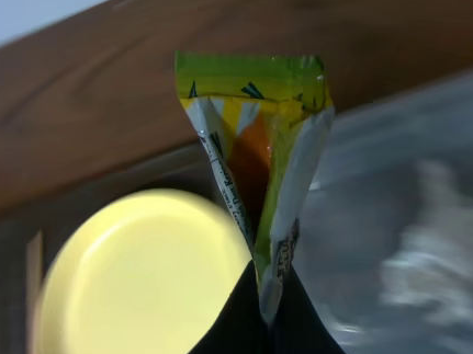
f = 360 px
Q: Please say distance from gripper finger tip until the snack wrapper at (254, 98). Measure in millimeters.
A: 51 mm.
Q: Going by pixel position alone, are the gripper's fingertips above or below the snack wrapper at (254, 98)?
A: Below.
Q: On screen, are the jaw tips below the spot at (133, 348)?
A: No.
